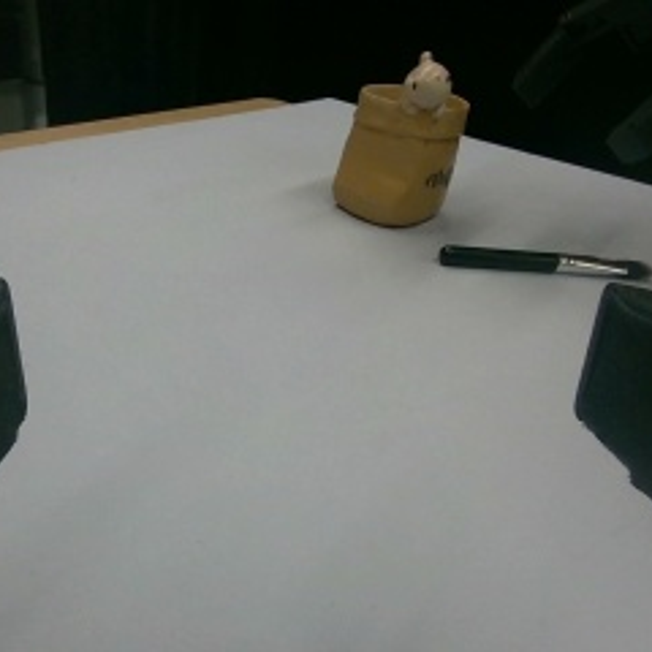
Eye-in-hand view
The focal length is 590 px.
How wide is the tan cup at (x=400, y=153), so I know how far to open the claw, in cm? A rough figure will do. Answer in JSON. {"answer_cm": 7}
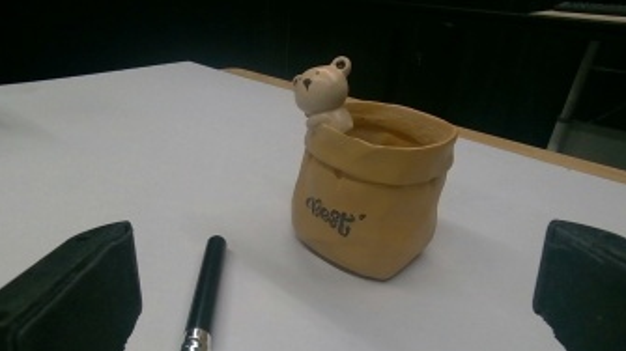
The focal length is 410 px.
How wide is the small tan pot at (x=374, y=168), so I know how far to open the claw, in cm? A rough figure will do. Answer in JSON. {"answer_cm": 7}
